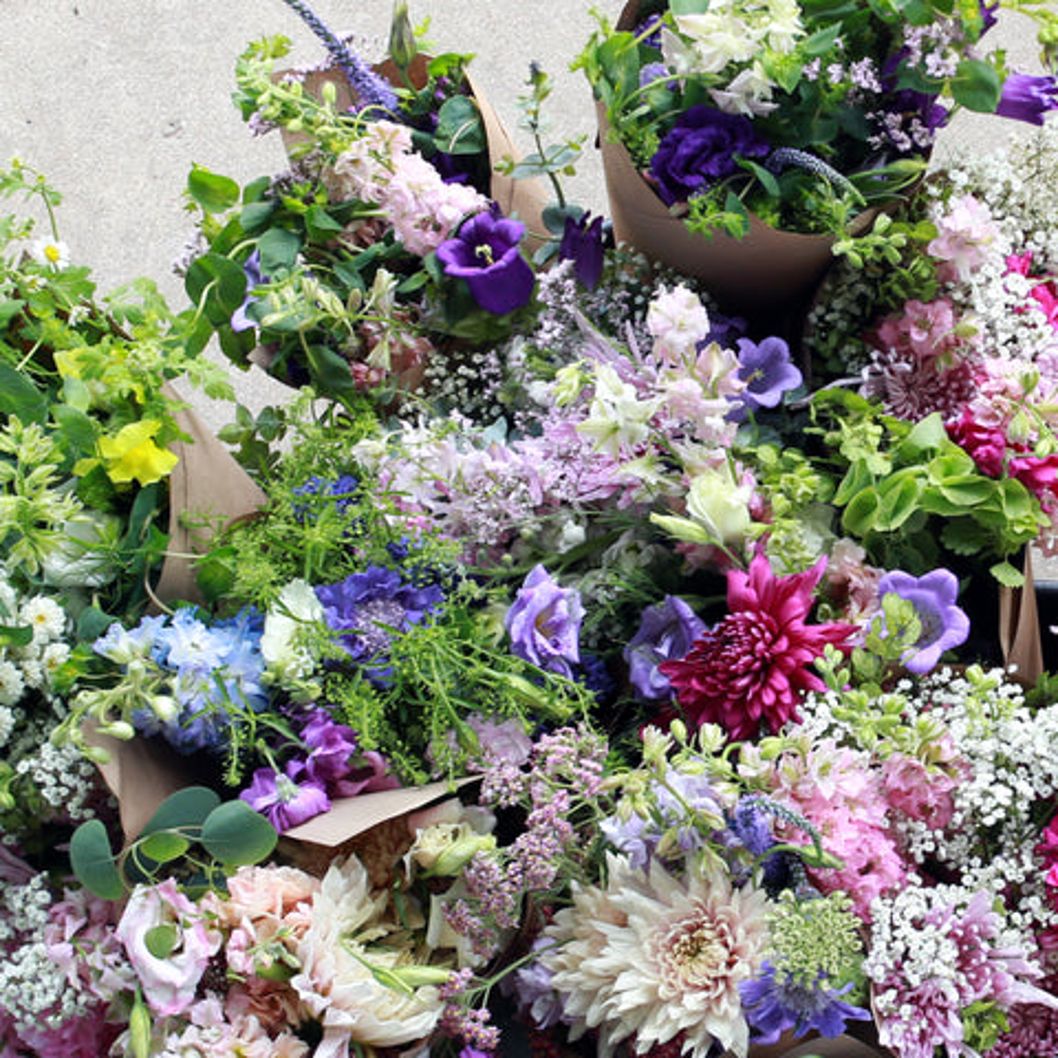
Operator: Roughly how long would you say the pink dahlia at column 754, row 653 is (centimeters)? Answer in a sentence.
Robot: Measured end to end, the pink dahlia at column 754, row 653 is approximately 11.5 centimeters.
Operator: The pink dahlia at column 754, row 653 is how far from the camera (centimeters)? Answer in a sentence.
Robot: In this image, the depth of the pink dahlia at column 754, row 653 is roughly 98.3 centimeters.
